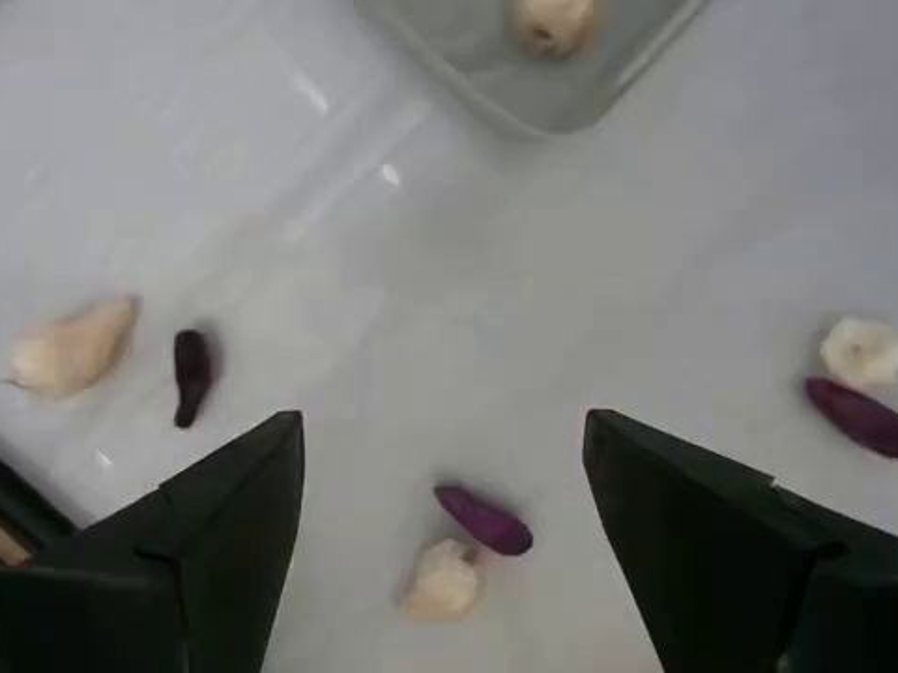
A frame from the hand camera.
Prompt: What's the distance from my viewpoint to the garlic bulb located at (x=448, y=580)?
1) 103.4 centimeters
2) 32.3 centimeters
3) 57.8 centimeters
Response: 2

Prompt: Where is the garlic bulb located at (x=448, y=580) left-right relative to the gripper fingers, and how far?
1) right 2.1 centimeters
2) left 2.1 centimeters
Response: 1

Prompt: distance from fingertips to the small eggplant located at (x=855, y=412)?
1) 4.2 centimeters
2) 8.1 centimeters
3) 29.7 centimeters
4) 15.5 centimeters
Response: 3

